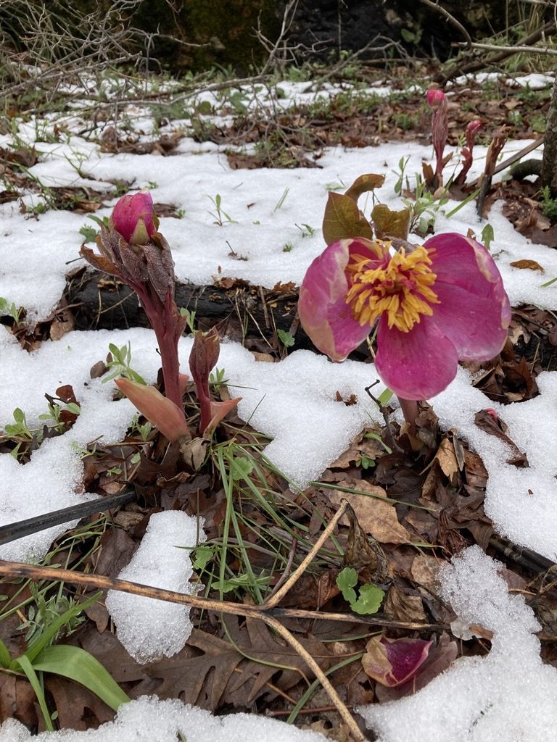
Whats the length of the pink petal at x=468, y=297 -> 2.5 in
Which is nearer to us in this shot, the decaying wood at x=204, y=301 or the pink flower at x=407, y=308? -> the pink flower
What is the distance between the camera and the thin stick at x=307, y=558? -> 11.1 in
Work out how long the pink flower at x=407, y=308 is. -> 3.9 in
